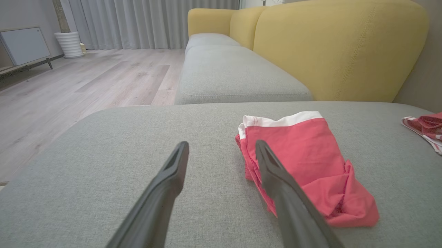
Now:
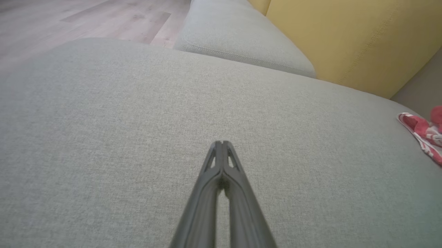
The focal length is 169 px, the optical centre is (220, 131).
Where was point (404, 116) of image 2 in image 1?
[407, 120]
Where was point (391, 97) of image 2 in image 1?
[392, 100]
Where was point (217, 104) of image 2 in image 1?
[217, 153]
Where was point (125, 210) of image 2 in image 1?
out of view
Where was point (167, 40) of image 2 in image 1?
[169, 89]
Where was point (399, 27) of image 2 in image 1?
[377, 36]
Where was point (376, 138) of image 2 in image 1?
[383, 153]
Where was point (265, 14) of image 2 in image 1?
[252, 49]
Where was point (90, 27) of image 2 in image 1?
[101, 93]
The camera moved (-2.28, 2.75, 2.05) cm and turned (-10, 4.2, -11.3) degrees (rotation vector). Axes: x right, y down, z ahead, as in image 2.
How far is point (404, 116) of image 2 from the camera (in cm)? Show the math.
In image 1: (407, 120)
Lens distortion: too large to triangulate
Depth ≈ 37.3 cm
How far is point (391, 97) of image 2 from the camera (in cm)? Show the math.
In image 1: (392, 100)
Lens distortion: too large to triangulate
Depth ≈ 67.3 cm
